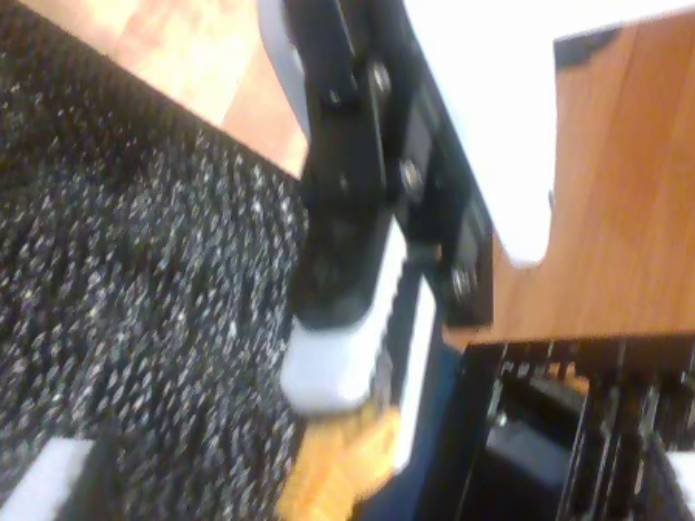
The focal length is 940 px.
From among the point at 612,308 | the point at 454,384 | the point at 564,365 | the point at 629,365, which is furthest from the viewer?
the point at 612,308

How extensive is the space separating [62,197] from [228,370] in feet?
0.452

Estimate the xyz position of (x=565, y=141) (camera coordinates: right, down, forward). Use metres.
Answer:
(0.527, -0.288, 2.252)

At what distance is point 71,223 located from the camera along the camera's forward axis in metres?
0.510

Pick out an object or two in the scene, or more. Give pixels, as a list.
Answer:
- orange cable [328, 501]

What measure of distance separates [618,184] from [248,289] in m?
1.946

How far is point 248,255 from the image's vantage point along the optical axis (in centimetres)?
57.5

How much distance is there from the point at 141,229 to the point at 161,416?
105mm

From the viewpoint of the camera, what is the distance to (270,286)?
0.582 metres

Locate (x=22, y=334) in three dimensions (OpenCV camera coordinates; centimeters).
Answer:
(-16.6, 3.8, 49.3)

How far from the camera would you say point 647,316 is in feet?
7.845

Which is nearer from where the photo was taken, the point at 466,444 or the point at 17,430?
the point at 17,430

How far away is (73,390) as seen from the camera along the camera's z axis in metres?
0.507

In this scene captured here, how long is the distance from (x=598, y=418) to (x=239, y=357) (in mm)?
230

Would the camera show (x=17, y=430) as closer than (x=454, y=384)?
Yes

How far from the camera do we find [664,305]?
2435 mm

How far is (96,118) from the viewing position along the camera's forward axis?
0.523m

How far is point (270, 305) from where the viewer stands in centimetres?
58.1
